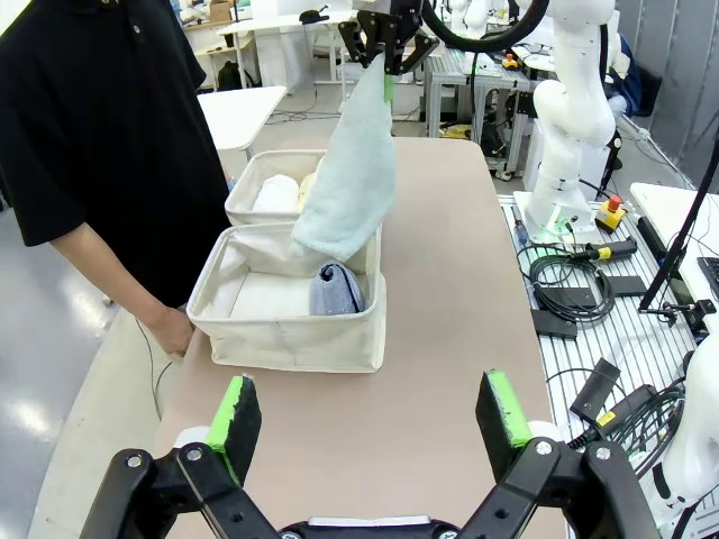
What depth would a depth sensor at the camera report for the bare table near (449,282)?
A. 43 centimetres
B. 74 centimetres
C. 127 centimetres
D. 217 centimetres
B. 74 centimetres

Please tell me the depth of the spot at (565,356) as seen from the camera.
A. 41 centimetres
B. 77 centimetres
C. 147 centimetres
B. 77 centimetres

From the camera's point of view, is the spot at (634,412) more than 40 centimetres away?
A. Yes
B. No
A. Yes

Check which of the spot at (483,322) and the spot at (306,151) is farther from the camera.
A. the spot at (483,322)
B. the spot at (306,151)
B. the spot at (306,151)

